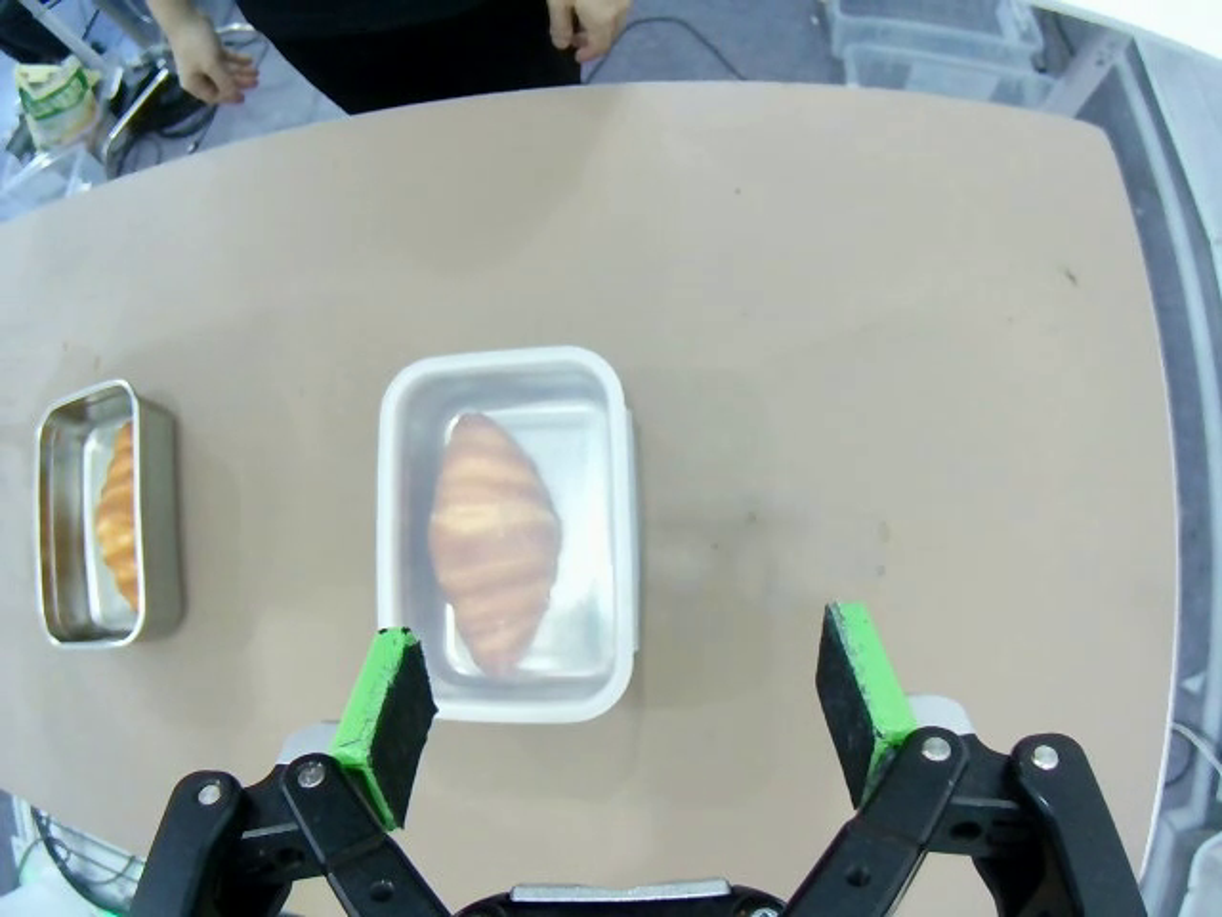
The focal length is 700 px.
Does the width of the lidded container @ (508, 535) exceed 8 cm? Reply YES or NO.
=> YES
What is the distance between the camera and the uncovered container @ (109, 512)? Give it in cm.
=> It's roughly 39.2 cm from the lens.
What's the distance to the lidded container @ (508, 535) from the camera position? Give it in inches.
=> The camera is 14.2 in from the lidded container @ (508, 535).
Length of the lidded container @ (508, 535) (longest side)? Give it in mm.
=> That's around 194 mm.
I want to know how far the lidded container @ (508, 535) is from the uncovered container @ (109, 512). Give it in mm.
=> It's about 292 mm.
